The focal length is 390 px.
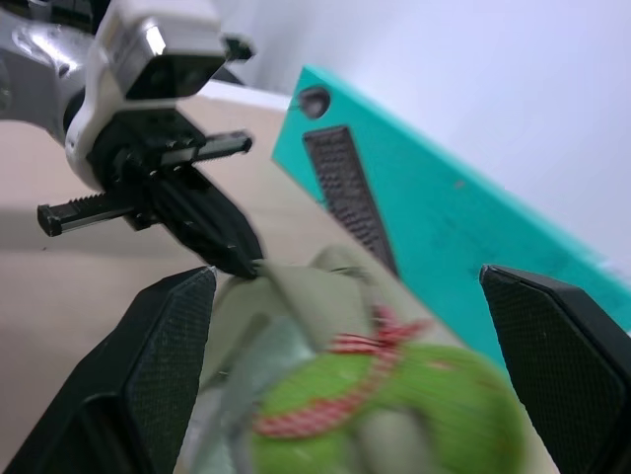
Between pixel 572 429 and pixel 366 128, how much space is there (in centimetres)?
45.5

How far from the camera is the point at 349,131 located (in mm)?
506

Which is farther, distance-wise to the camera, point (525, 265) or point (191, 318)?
point (525, 265)

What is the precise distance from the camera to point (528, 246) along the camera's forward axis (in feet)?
1.236

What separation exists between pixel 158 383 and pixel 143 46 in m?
0.137

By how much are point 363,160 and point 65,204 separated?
0.383 meters

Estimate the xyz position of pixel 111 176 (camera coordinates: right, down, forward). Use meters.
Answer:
(-0.103, -0.031, 0.201)

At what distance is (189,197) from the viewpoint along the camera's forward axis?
0.197 metres

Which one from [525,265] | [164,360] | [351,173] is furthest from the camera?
[351,173]

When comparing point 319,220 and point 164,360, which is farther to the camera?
point 319,220

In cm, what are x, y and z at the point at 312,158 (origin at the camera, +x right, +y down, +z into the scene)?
(0.2, -11.1, 55.6)

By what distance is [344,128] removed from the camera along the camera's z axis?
1.672 ft

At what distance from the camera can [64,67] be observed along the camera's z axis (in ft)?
0.676

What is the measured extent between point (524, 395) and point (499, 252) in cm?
34.4

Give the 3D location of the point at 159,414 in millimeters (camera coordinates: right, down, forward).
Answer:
(-26, 30, 66)

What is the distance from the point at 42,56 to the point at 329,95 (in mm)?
370

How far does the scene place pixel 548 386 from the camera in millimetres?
75

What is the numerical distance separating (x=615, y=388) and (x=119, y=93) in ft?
0.662

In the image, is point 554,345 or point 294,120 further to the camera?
point 294,120

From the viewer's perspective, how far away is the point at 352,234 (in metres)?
0.523

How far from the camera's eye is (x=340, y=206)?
1.743ft

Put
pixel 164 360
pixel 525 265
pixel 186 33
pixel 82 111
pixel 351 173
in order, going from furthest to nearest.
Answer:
pixel 351 173 → pixel 525 265 → pixel 82 111 → pixel 186 33 → pixel 164 360

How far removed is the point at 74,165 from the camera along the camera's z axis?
0.206 meters
